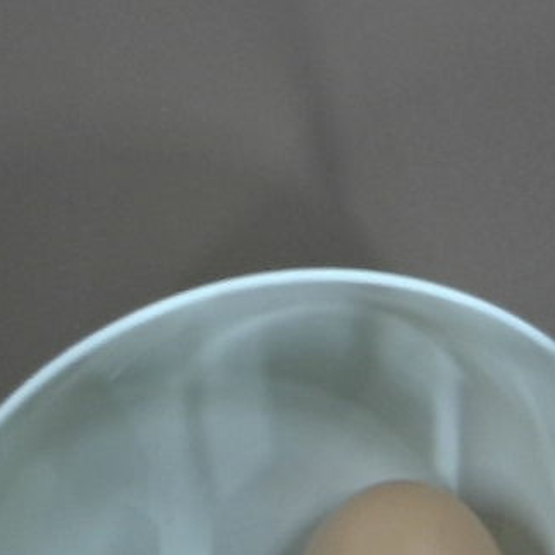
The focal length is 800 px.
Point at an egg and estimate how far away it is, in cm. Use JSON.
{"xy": [404, 533], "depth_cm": 14.3}
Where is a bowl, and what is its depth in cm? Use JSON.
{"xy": [182, 447], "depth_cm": 16.3}
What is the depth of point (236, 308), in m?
0.161
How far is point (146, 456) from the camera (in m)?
0.162
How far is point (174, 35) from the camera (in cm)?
16.9
